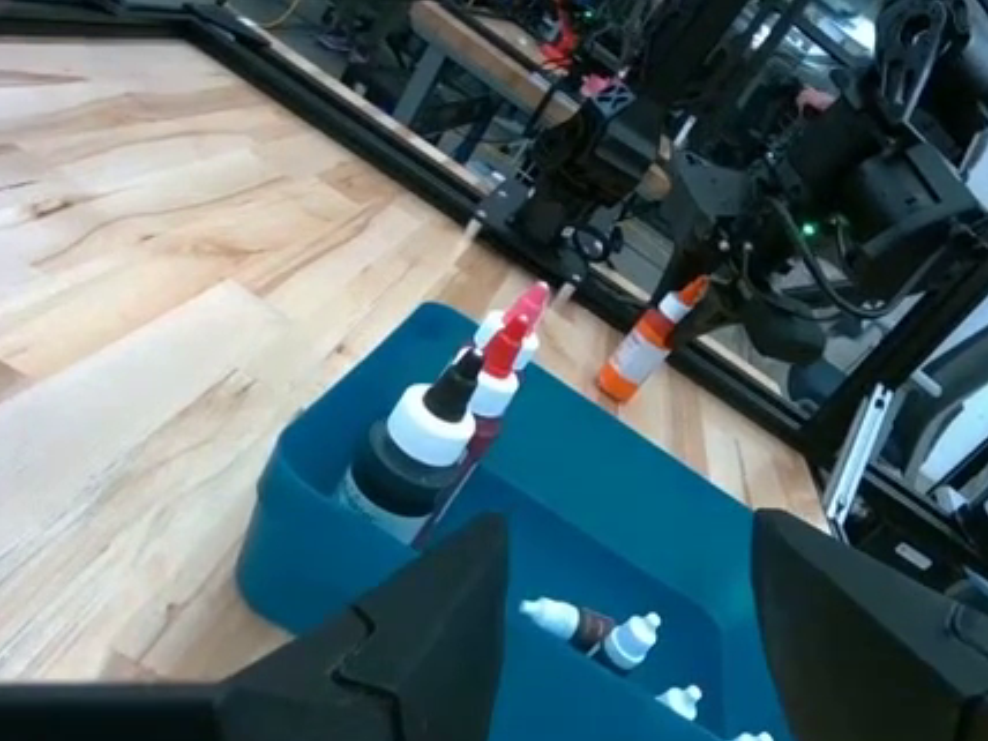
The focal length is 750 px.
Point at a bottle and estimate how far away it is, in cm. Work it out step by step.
Pixel: (642, 352)
Edges: (607, 395), (701, 278)
Span in pixels = √((701 - 607)² + (395 - 278)²) = 150 px
Real span ≈ 11.8 cm
Depth = focal length × real span / span in pixels = 750 × 11.8 / 150 = 59.0 cm
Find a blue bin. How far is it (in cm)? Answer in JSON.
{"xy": [626, 539], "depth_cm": 43.9}
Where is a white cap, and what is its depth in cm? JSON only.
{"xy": [633, 638], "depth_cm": 32.0}
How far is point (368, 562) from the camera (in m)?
0.25
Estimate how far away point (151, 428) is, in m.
0.31
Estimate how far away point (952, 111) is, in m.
0.45
